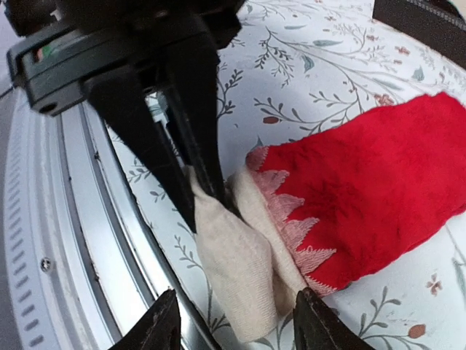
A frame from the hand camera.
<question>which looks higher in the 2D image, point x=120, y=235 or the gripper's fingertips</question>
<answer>Point x=120, y=235.</answer>
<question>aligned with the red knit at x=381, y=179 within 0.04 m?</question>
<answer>No.</answer>
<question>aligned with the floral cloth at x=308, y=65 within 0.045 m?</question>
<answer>No.</answer>
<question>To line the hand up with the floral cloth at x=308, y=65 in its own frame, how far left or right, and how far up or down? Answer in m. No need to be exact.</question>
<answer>Right by 0.06 m, up by 0.09 m.</answer>
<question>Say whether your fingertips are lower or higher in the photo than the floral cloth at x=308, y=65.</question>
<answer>Lower.</answer>
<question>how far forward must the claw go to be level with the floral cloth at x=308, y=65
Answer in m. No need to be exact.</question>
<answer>0.15 m.</answer>
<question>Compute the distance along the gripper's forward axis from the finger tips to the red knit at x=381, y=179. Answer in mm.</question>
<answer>37 mm.</answer>
